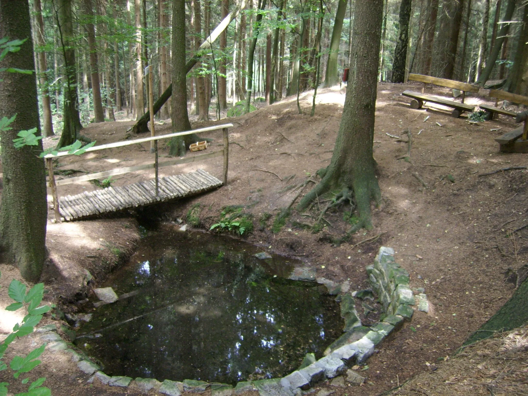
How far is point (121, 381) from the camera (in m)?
3.645
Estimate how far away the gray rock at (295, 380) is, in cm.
363.7
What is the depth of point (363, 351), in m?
3.963
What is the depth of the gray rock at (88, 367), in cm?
378.1
